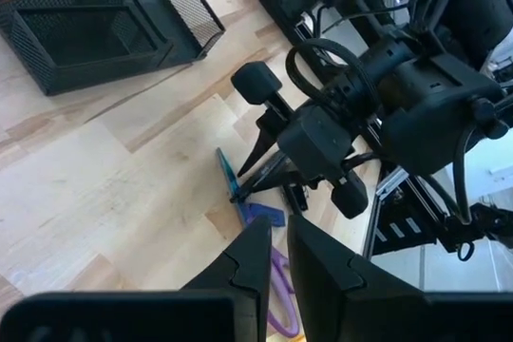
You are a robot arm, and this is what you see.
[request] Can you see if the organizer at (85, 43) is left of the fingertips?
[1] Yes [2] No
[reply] 1
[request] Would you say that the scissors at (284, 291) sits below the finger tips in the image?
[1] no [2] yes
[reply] 2
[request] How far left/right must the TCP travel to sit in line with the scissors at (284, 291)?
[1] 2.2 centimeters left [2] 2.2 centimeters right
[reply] 2
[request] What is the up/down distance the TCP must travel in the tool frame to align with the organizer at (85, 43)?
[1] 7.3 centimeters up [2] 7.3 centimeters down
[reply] 1
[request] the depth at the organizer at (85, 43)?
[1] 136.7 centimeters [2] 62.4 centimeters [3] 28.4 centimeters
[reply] 3
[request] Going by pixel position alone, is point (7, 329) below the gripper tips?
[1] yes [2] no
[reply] 1
